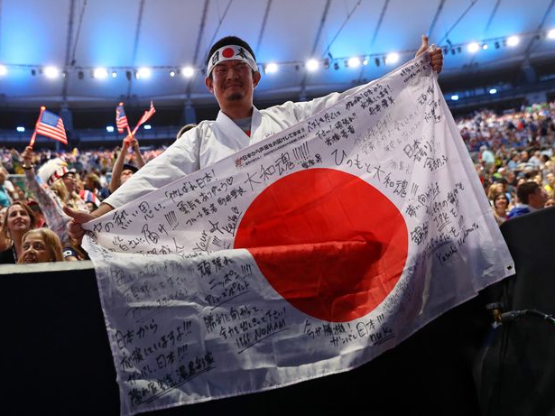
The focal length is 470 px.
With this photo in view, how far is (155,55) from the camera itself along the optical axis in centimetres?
2052

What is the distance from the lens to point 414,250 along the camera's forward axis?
5.65 feet

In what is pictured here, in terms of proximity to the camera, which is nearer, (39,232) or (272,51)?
(39,232)

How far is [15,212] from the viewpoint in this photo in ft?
10.7

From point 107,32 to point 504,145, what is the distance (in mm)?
15760

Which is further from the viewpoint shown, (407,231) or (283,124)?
(283,124)

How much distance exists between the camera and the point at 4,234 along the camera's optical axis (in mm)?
3507

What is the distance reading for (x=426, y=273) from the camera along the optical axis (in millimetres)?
1739

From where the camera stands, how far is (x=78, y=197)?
4985mm

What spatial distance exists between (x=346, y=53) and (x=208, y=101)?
7113mm

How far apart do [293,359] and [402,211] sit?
692 millimetres

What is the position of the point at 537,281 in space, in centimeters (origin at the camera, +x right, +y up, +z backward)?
(89, -25, -162)

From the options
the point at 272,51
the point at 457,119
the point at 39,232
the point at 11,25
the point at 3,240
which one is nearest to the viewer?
the point at 39,232

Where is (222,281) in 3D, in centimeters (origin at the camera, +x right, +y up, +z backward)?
(-18, -25, -156)

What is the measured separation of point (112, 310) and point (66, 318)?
0.15m

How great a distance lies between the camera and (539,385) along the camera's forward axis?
155 cm

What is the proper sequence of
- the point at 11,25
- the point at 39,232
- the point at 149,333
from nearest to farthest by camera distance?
the point at 149,333 < the point at 39,232 < the point at 11,25

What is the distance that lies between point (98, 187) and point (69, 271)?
5.84 metres

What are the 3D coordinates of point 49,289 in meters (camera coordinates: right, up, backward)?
(-0.70, -0.25, -1.42)

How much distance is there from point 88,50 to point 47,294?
20.4 metres

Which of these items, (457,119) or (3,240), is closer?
(3,240)

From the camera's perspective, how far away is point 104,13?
17.6m

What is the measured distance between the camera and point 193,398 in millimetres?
1431
